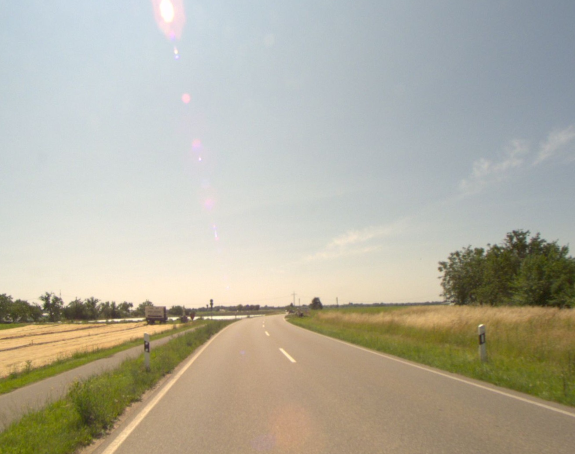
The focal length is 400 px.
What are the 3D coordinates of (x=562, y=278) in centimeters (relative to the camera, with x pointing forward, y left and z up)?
(3588, -2196, -456)

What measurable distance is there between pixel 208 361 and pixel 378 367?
5.10m

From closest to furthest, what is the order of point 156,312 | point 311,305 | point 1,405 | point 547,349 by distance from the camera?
point 1,405, point 547,349, point 156,312, point 311,305

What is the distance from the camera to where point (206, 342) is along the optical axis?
18393 millimetres

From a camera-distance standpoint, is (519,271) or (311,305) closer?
(519,271)

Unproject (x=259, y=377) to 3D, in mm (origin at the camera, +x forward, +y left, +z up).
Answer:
(9044, 706, -3559)

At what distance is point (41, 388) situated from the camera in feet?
34.1

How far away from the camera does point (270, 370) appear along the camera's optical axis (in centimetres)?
1020

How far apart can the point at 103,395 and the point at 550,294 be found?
37146mm

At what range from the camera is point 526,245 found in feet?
134

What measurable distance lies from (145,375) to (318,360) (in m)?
5.83

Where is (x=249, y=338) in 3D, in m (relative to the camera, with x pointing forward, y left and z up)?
(20.83, 2.12, -5.99)

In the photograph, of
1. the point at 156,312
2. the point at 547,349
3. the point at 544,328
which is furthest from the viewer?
the point at 156,312

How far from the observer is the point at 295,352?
14529 mm

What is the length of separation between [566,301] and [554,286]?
1.33 metres

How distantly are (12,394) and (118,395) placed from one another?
5474 mm

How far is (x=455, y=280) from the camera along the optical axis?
57.4 metres

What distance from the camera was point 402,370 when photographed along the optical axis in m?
10.4

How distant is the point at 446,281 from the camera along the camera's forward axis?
52946 mm

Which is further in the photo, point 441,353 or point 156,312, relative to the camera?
point 156,312

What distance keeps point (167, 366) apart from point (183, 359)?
260cm

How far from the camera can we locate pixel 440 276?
5457 cm

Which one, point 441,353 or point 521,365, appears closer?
point 521,365
